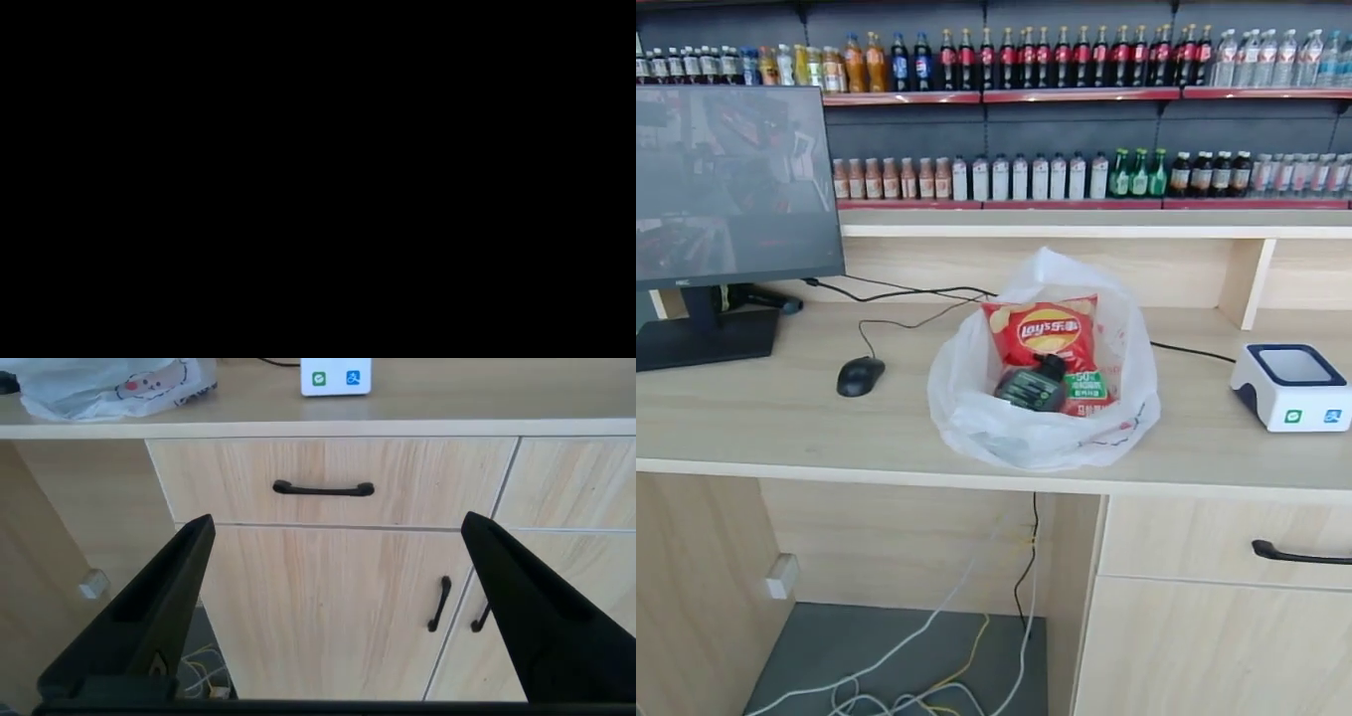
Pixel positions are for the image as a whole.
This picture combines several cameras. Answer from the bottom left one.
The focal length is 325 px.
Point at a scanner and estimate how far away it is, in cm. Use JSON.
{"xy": [337, 381], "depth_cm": 40.3}
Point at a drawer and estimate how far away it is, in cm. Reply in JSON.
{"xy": [322, 487], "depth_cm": 39.8}
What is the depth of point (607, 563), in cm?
43.5
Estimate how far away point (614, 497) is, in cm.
36.3
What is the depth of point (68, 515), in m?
1.03
